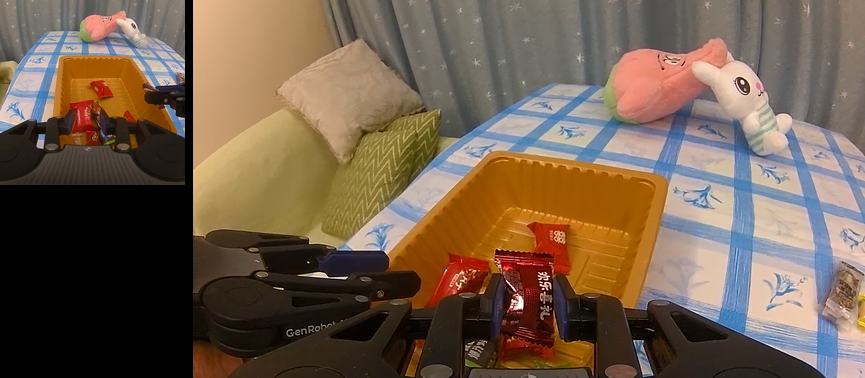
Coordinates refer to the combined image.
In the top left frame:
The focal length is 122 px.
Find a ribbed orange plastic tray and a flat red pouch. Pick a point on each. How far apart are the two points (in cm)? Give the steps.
Ribbed orange plastic tray: at (136, 70), depth ≈ 31.1 cm
Flat red pouch: at (101, 88), depth ≈ 30.7 cm
Offset in the image plane ≈ 10.9 cm
Depth offset = 31.1 - 30.7 = 0.4 cm
Distance = sqrt(offset in the image plane^2 + depth offset^2) = sqrt(10.9^2 + 0.4^2) = 10.9 cm
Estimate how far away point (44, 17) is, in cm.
68.9
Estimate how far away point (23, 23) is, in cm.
69.9
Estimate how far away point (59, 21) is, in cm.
71.0
